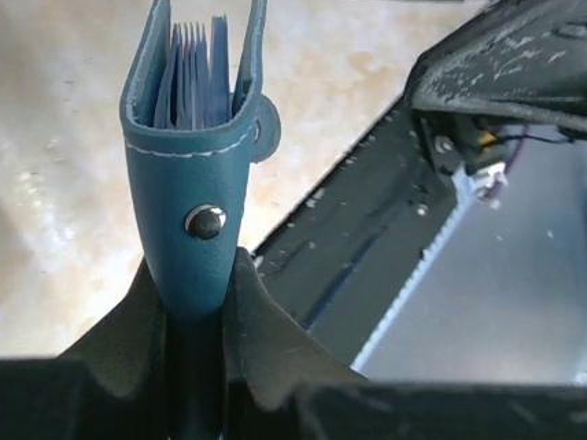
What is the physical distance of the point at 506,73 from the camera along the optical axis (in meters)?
0.15

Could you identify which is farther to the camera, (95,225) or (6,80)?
(95,225)

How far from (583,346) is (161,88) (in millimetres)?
855

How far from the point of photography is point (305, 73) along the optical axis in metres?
0.35

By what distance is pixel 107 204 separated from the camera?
25.0 centimetres

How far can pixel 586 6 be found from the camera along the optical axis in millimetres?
141

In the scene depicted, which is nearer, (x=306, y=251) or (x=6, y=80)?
(x=6, y=80)

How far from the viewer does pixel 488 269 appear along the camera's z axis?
0.58m

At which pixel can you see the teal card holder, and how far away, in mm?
(192, 170), 87 mm

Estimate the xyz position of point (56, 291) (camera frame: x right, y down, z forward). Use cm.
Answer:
(-9.8, 3.0, 23.6)

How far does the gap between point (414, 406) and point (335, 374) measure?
39mm

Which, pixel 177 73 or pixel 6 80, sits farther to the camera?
pixel 6 80

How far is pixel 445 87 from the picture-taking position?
0.14 m

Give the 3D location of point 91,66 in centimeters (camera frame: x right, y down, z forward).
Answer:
(-8.5, -6.5, 23.7)

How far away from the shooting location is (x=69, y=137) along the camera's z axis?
0.761 feet

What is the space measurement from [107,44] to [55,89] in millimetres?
33

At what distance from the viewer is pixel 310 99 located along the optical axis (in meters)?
0.36

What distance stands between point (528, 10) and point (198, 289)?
0.10 metres
